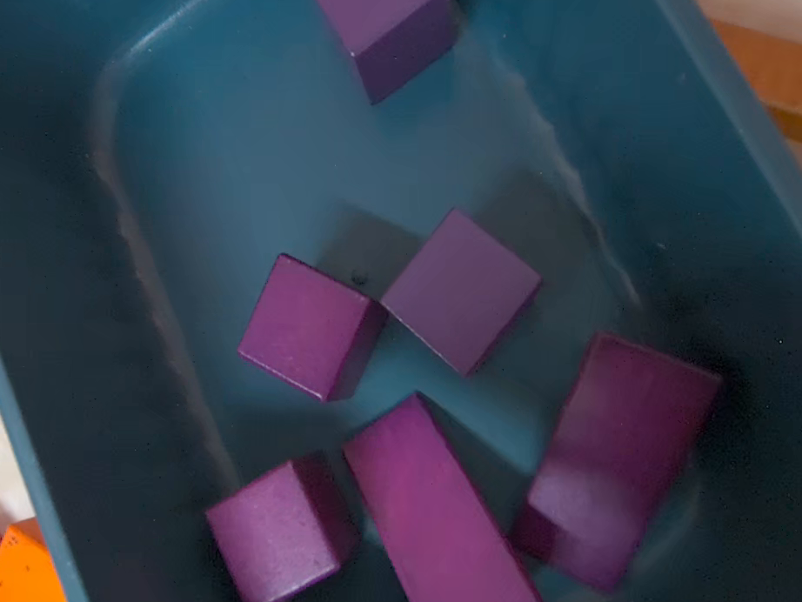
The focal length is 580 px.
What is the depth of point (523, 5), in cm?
16.3
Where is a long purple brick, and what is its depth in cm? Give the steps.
Pixel: (638, 405)
Endpoints: (567, 572), (659, 353)
Apparent size = sqrt((659 - 567)^2 + (572 - 353)^2) = 238 px
Real size ≈ 5.7 cm
Depth = focal length * real size / apparent size = 580 * 5.7 / 238 = 13.9 cm
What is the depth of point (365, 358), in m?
0.175
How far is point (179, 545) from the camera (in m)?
0.160
